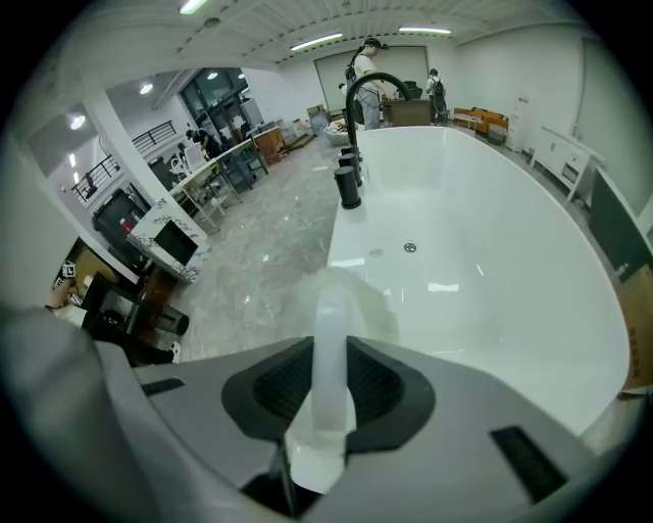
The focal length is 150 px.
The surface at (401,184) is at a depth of 0.994 m.
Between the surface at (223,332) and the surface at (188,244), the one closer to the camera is the surface at (223,332).
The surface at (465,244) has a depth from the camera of 0.643 m.
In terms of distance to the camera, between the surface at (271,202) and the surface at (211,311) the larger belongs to the surface at (271,202).
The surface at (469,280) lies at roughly 0.554 m from the camera.
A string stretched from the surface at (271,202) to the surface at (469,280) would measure 2.017 m.
